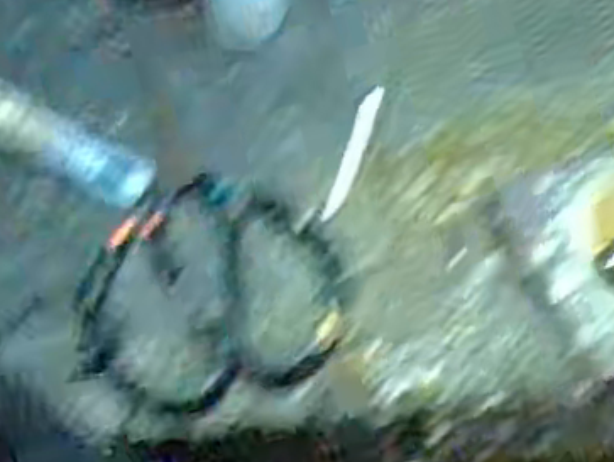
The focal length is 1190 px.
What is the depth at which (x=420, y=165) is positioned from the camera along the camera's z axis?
493 mm

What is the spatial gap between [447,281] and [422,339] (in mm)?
26

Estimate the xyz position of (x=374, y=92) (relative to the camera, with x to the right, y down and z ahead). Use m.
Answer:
(0.030, -0.061, 0.525)

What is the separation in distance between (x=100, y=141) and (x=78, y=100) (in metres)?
0.029

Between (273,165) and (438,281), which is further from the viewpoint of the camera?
(273,165)

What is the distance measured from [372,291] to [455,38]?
0.147 meters

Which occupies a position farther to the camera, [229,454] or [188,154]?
[188,154]

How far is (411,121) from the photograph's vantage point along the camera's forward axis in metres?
0.510

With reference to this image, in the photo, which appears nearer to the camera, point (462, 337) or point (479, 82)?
point (462, 337)

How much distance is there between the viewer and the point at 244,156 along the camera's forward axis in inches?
19.95

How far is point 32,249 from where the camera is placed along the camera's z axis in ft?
1.551

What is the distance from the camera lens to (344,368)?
439 mm

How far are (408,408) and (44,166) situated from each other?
186mm

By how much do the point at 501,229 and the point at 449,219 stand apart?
0.022 metres

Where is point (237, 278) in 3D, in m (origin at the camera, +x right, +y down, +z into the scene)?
(-0.027, 0.019, 0.465)

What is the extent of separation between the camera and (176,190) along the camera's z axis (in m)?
0.495

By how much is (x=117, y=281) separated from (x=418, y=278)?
0.382 feet

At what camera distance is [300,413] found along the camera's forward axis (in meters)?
0.432

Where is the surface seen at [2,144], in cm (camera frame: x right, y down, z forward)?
(-12.8, -3.6, 51.2)

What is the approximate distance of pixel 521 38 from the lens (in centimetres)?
52.8

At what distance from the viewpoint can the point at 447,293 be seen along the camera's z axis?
0.449 meters
